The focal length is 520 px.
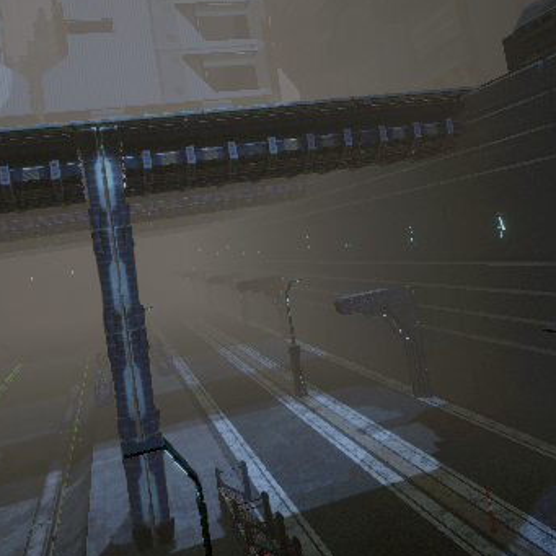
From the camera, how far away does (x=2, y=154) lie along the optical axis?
13666 mm

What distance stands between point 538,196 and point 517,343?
209 inches

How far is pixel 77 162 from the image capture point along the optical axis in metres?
14.5

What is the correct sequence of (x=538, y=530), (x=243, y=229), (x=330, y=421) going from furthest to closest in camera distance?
(x=243, y=229) → (x=330, y=421) → (x=538, y=530)

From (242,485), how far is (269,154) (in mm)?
11107

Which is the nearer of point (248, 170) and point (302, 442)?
point (248, 170)

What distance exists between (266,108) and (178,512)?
13.0 meters

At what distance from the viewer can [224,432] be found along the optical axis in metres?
23.8

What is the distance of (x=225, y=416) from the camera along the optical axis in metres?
25.9

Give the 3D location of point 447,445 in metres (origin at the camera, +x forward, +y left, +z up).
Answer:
(19.52, -5.74, -5.55)

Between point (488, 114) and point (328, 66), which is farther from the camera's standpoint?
point (328, 66)

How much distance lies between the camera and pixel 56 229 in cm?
2838

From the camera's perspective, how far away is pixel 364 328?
3005cm

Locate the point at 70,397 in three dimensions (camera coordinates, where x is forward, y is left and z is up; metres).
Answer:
(35.32, 13.84, -7.59)

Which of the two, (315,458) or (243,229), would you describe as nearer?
(315,458)

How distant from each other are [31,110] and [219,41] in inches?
858

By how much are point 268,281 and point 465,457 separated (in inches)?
942

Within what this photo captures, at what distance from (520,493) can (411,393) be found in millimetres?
9325

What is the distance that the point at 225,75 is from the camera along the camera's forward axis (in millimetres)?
56639

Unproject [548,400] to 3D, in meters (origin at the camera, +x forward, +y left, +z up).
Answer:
(18.44, -8.72, -3.76)

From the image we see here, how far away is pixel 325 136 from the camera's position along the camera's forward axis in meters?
16.9

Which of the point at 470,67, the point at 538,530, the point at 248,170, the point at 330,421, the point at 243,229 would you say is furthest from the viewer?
the point at 243,229

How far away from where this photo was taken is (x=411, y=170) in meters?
22.2
